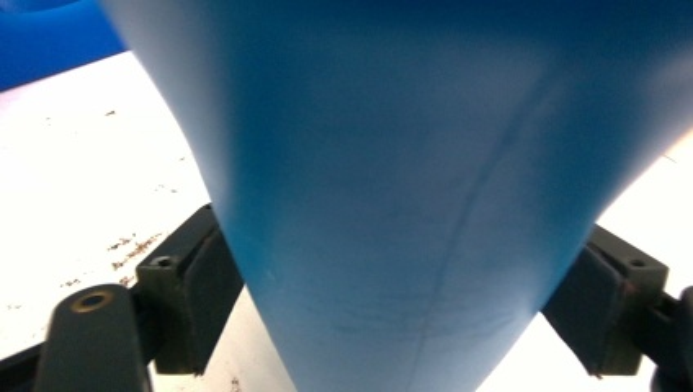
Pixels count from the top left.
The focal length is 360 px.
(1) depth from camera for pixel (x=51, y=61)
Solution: About 27.5 centimeters.
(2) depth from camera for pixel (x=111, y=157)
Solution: About 22.3 centimeters.
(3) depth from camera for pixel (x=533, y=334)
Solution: About 15.1 centimeters.
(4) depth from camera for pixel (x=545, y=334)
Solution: About 15.1 centimeters.
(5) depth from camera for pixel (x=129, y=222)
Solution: About 19.1 centimeters.
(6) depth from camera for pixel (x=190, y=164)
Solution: About 21.8 centimeters.
